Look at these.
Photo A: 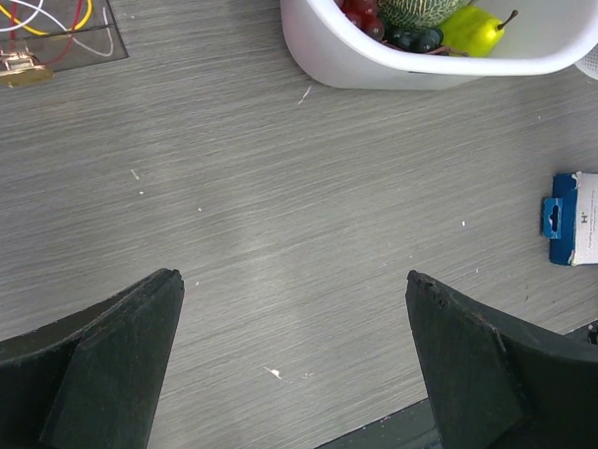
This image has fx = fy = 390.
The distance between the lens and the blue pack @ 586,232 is 0.470m.
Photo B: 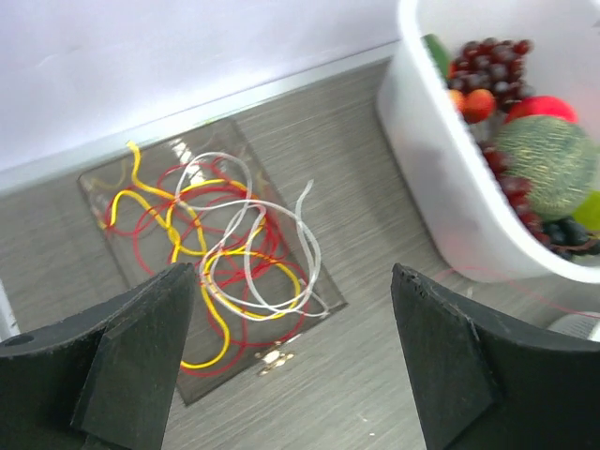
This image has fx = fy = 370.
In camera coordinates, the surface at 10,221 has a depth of 0.364m.
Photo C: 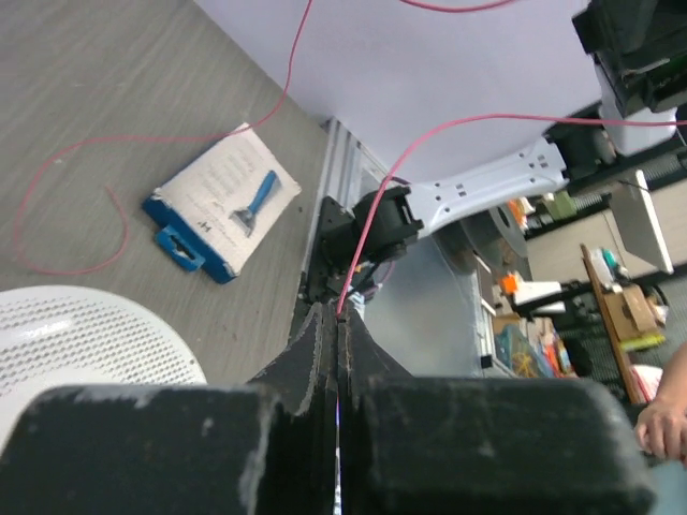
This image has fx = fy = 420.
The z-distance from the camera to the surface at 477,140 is 0.823m.
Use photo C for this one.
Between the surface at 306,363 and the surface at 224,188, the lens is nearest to the surface at 306,363.
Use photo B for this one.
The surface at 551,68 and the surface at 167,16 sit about 0.479m from each other.
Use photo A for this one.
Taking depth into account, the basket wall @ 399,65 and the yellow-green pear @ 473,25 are 0.149m apart.
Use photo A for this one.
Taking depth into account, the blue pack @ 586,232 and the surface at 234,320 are 0.438m apart.
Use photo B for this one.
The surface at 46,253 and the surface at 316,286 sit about 0.274m from each other.
